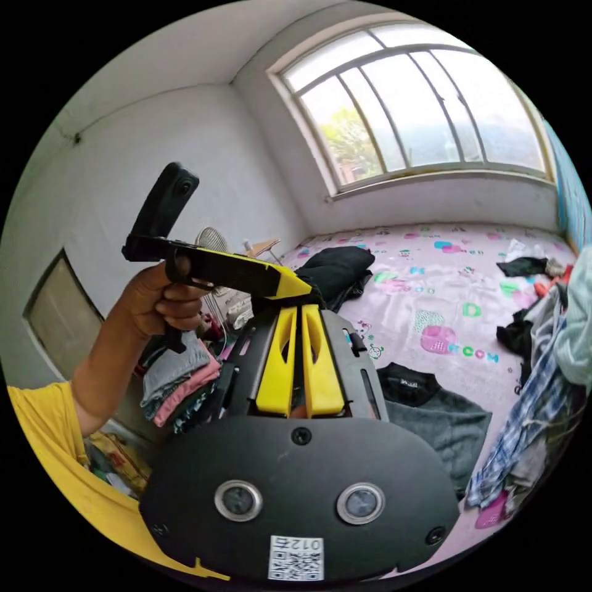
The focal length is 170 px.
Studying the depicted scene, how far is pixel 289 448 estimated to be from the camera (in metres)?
0.041

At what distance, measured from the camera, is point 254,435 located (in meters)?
0.043

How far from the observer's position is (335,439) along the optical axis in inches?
1.67

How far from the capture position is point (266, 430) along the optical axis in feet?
0.147
